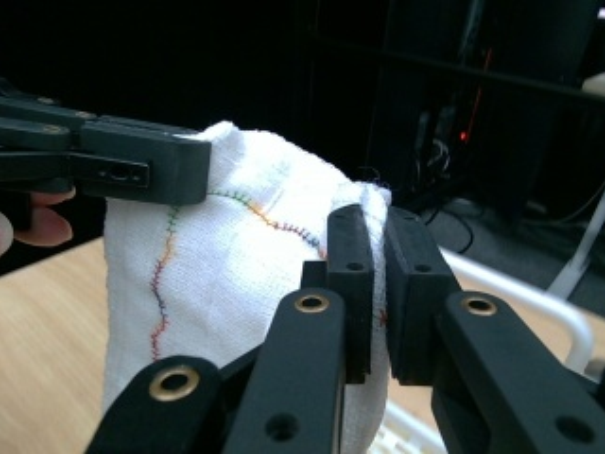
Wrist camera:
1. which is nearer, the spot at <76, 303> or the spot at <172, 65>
The spot at <76, 303>
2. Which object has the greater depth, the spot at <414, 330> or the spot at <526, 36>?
The spot at <526, 36>
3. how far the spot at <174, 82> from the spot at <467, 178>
145.0 cm
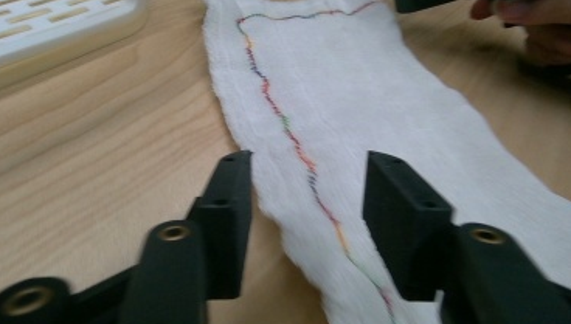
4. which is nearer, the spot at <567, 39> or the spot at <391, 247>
The spot at <391, 247>
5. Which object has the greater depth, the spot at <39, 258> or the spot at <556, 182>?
The spot at <556, 182>
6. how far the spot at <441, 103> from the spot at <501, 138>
4.4 cm
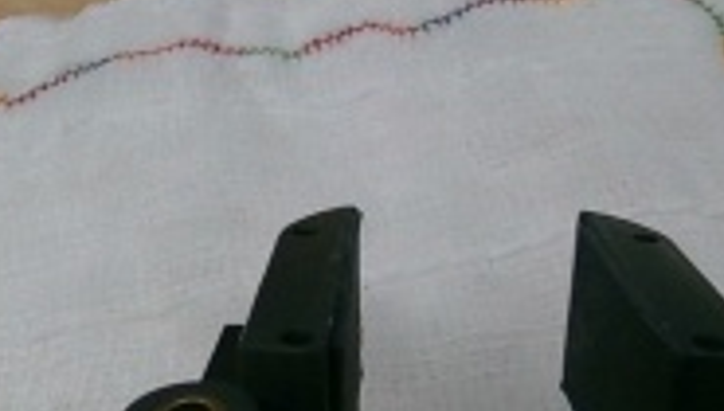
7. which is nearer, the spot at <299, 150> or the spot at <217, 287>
The spot at <217, 287>
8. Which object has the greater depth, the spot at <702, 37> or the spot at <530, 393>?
The spot at <702, 37>
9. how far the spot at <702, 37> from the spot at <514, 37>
3.9 cm
